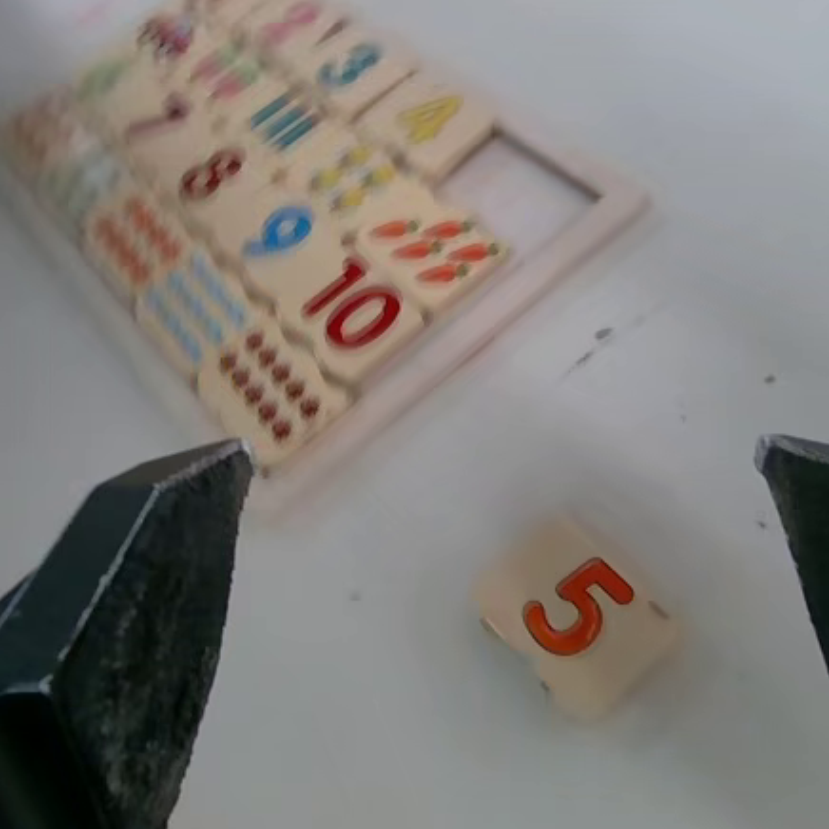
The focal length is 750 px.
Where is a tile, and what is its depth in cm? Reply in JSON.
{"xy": [567, 599], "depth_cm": 15.1}
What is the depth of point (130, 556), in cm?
6.6
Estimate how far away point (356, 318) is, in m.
0.19
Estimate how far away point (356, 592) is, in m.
0.16
